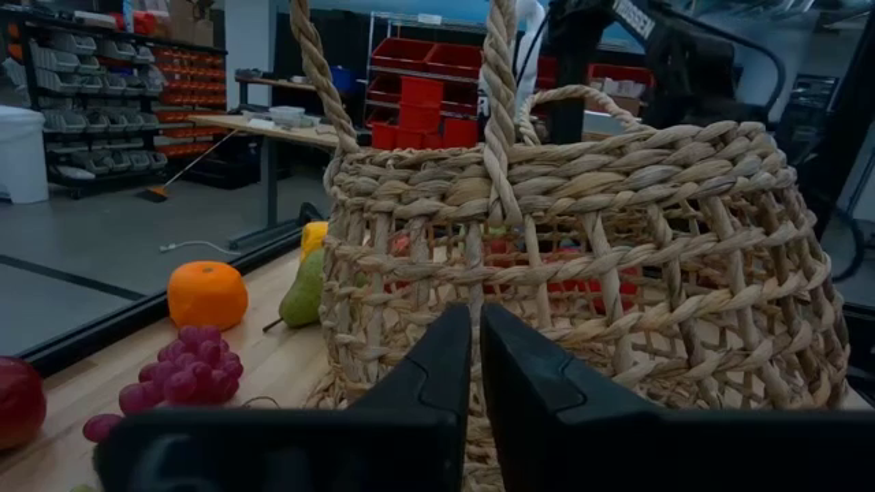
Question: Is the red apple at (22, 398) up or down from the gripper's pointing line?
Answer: Down

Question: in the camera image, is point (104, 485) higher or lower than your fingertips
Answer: Lower

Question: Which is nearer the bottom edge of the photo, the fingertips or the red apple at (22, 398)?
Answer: The red apple at (22, 398)

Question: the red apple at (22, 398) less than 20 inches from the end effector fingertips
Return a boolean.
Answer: True

